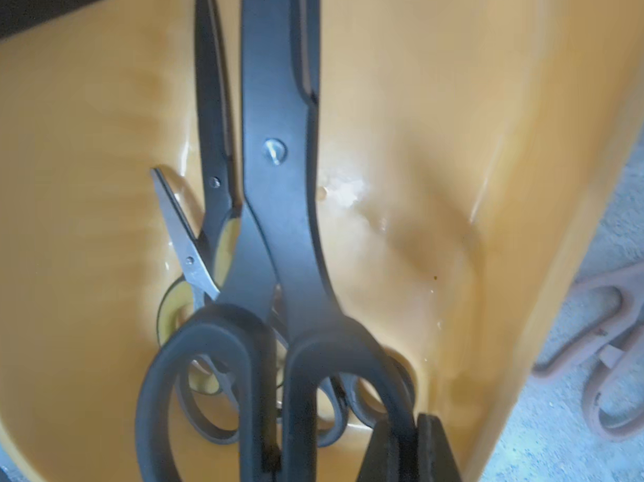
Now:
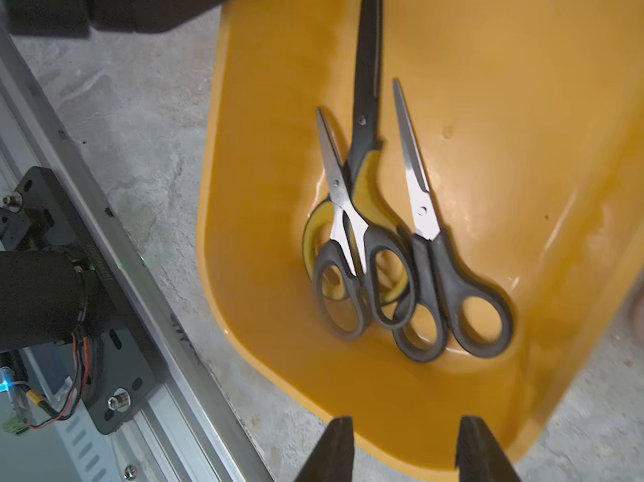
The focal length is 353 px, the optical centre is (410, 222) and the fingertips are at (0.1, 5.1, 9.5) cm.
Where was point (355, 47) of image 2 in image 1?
[194, 92]
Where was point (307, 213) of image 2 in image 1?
[158, 295]
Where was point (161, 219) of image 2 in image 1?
out of view
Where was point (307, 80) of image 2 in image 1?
[134, 138]
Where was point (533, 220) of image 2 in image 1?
[423, 280]
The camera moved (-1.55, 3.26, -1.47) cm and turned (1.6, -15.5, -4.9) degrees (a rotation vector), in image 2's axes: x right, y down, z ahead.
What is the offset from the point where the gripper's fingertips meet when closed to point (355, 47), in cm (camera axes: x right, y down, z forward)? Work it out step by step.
Match in image 1: (194, 92)
Lens distortion: small, but non-square pixels can throw off triangulation
Depth ≈ 18.6 cm
Right of the camera ≈ -2.9 cm
Down from the camera ≈ -8.6 cm
From the fingertips = (right, down, depth) - fingertips = (-2.9, -8.6, 18.6) - (0.1, 5.1, 9.5) = (-3.0, -13.7, 9.1) cm
If I closed now, would that point be between the fingertips? no
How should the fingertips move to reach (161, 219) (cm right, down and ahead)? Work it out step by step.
Match in image 1: out of view, so can't triangulate
Depth ≈ 26.7 cm
Right of the camera = (x - centre x) · depth / focal length = (161 - 410) · 26.7 / 353 = -18.8 cm
Down from the camera = (y - centre y) · depth / focal length = (219 - 222) · 26.7 / 353 = -0.2 cm
From the fingertips = (right, down, depth) - fingertips = (-18.8, -0.2, 26.7) - (0.1, 5.1, 9.5) = (-18.9, -5.3, 17.2) cm
If I closed now, would that point be between the fingertips? no
